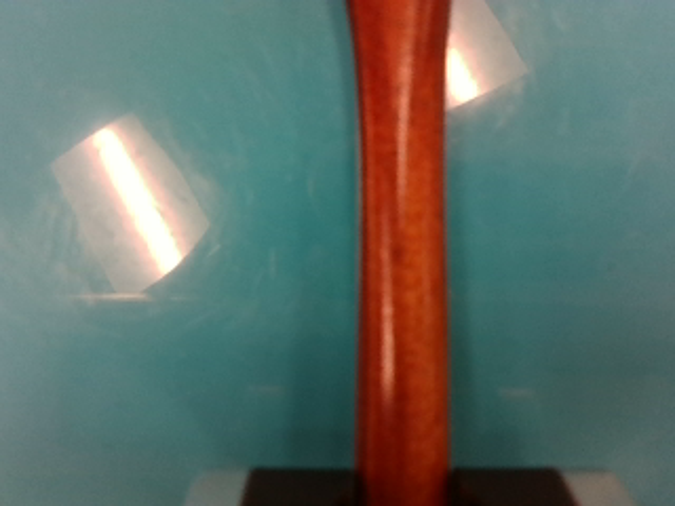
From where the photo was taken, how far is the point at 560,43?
2.79 inches

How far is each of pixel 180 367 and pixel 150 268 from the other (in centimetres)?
1.2

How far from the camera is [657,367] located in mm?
73

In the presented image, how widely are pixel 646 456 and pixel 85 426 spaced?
0.063 m

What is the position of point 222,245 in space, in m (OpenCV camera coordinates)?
(-0.014, -0.001, 0.072)

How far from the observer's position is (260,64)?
7.1cm

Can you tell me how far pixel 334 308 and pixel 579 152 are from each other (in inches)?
1.27

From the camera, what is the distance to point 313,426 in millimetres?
73

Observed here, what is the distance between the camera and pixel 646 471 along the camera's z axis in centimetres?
7.3

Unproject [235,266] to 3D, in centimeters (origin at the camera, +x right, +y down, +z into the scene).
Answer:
(-1.3, 0.2, 7.2)

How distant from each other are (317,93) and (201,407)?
37mm

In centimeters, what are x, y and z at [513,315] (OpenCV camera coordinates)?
(1.8, 0.7, 7.2)

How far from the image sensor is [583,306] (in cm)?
7.3

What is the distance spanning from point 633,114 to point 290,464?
0.055 meters

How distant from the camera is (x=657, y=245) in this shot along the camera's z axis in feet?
0.237

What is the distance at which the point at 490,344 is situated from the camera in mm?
72

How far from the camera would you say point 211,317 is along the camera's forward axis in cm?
7.3
